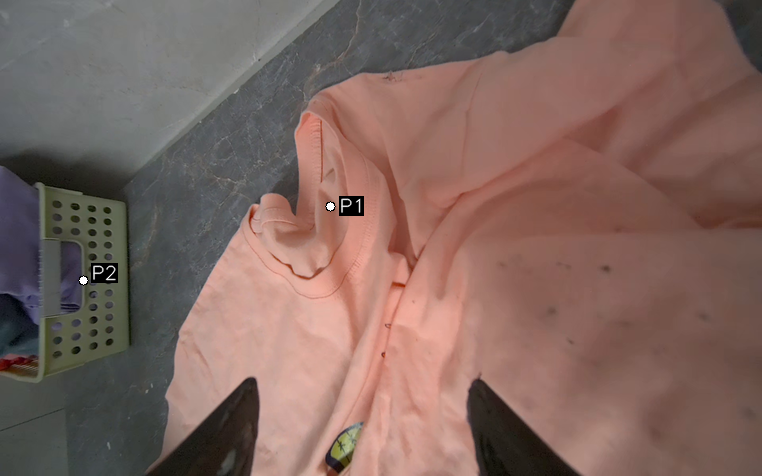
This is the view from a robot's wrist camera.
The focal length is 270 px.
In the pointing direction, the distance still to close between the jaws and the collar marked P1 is 15cm.
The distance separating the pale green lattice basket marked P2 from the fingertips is 41cm.
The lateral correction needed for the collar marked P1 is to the left.
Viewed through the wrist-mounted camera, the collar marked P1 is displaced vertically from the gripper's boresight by 1cm up.
